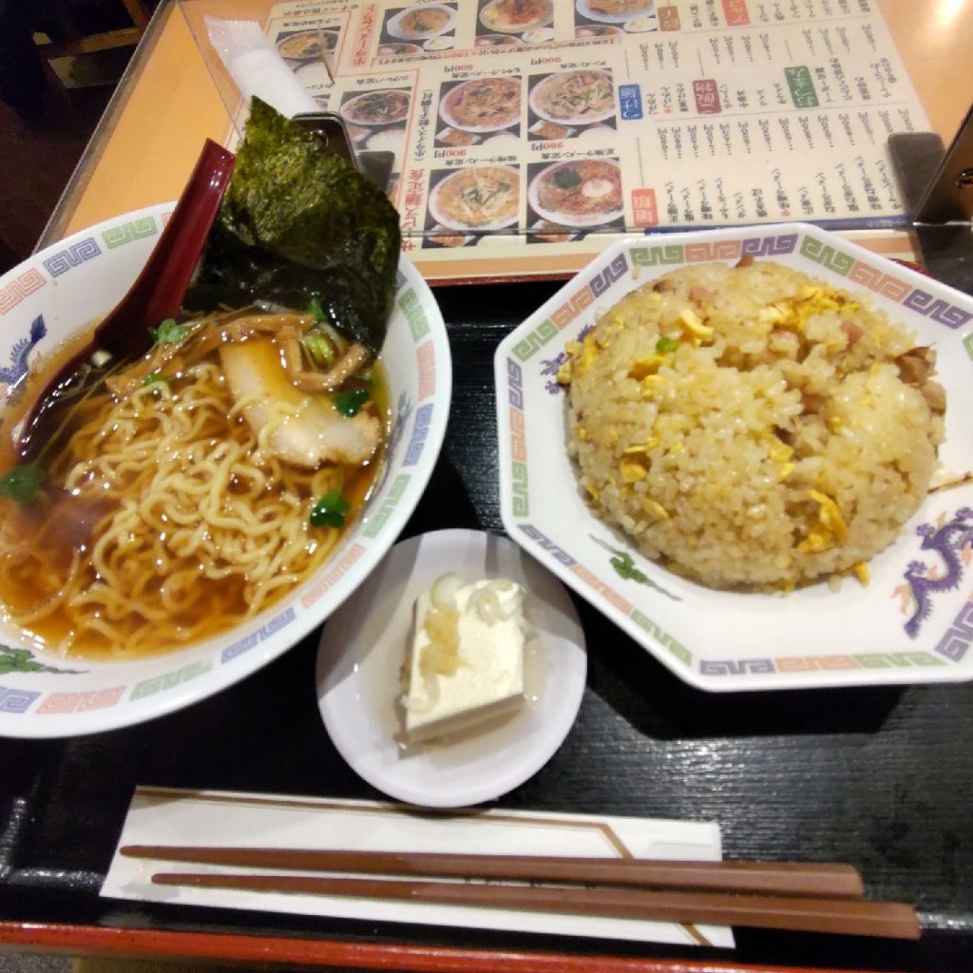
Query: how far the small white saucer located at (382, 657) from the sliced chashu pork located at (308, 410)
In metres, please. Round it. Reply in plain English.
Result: It comes to 0.09 metres.
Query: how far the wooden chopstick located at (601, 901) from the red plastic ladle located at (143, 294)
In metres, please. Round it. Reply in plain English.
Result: It comes to 0.26 metres.
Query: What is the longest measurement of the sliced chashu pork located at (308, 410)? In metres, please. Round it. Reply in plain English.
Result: That's around 0.06 metres.
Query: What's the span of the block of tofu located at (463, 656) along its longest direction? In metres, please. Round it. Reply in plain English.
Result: About 0.05 metres.
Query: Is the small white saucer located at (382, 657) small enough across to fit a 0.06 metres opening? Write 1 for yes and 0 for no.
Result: 0
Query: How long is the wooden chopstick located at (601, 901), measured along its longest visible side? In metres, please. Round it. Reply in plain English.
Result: Estimated 0.22 metres.
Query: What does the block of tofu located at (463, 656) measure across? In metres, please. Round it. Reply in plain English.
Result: Probably around 0.04 metres.
